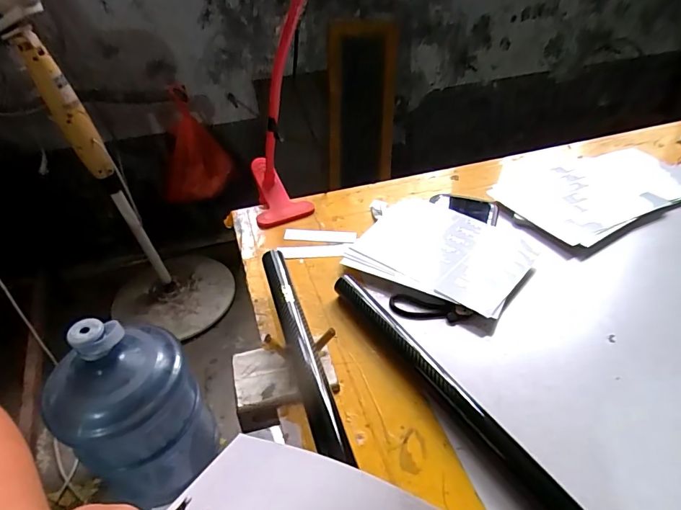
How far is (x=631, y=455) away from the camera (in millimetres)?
298

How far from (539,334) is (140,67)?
4.316ft

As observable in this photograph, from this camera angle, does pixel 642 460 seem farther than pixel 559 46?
No

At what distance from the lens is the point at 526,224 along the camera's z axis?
1.624 feet

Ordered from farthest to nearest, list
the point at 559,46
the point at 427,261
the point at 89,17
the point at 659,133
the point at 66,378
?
the point at 559,46 > the point at 89,17 > the point at 66,378 > the point at 659,133 > the point at 427,261

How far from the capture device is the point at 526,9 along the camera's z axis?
4.780 feet

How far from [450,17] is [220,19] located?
74.7cm

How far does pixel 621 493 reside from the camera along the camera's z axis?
27.9 centimetres

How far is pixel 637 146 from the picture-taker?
2.037 ft

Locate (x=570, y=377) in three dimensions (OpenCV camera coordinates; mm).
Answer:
(189, 100, 346)

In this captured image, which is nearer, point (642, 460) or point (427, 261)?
point (642, 460)

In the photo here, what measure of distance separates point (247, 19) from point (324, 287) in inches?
45.89

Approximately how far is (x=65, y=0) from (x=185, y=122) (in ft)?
1.360

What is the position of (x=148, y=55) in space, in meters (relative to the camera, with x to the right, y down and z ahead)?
(-0.563, -0.584, 1.237)

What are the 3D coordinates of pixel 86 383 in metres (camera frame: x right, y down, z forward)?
(-0.484, 0.245, 0.804)

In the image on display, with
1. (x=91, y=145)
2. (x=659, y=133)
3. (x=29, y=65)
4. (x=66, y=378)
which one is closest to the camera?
(x=659, y=133)

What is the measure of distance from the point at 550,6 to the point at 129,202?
1534 mm

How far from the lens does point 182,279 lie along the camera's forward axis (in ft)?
4.599

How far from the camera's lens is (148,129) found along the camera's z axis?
1323 mm

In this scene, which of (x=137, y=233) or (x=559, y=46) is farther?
(x=559, y=46)

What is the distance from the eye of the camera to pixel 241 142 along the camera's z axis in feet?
4.743

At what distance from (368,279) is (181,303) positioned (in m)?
1.051

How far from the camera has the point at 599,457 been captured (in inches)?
11.69
